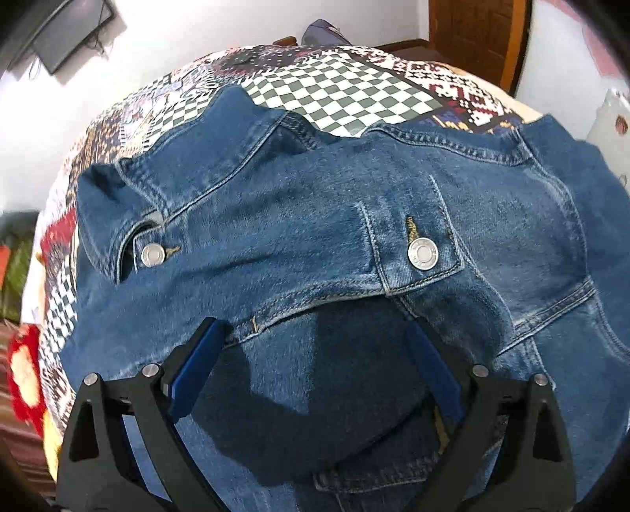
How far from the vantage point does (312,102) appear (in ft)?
0.684

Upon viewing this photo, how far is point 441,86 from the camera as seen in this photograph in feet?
0.560

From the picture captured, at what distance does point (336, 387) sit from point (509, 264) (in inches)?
4.44

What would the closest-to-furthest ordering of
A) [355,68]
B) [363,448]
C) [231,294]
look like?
1. [363,448]
2. [231,294]
3. [355,68]

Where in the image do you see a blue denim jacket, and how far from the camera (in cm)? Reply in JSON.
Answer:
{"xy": [323, 220], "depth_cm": 13.1}

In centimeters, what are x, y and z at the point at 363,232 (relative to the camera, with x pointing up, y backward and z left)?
(1.1, -12.0, -2.4)

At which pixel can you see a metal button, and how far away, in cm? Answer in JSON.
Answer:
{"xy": [422, 252], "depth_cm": 11.1}

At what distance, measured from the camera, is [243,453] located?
3.48 inches

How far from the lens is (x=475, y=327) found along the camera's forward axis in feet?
0.316

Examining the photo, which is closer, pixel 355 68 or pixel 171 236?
pixel 171 236

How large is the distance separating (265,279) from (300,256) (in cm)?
2.1

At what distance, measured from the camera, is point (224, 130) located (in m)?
0.147

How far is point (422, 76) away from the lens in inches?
7.32

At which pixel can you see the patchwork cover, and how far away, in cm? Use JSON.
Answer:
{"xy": [335, 91], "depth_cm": 20.8}

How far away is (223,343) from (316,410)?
5.6 cm

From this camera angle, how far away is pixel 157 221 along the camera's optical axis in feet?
0.454

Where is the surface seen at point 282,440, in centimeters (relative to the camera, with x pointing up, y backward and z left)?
(-9.0, -9.1, 1.6)

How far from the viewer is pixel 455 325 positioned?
10.0 centimetres

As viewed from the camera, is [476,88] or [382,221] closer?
[382,221]

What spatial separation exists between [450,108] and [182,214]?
0.228 meters
